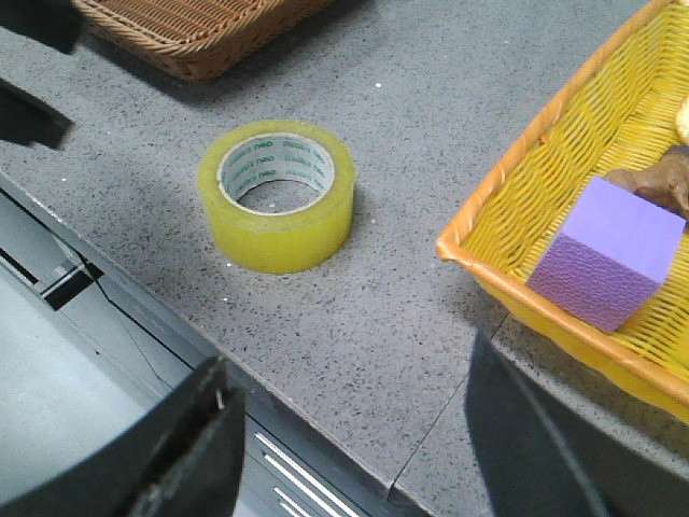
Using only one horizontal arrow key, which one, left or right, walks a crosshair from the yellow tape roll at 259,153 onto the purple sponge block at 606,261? right
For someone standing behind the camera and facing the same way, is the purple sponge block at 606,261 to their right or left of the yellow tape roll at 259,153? right
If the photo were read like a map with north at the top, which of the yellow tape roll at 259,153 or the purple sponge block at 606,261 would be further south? the purple sponge block
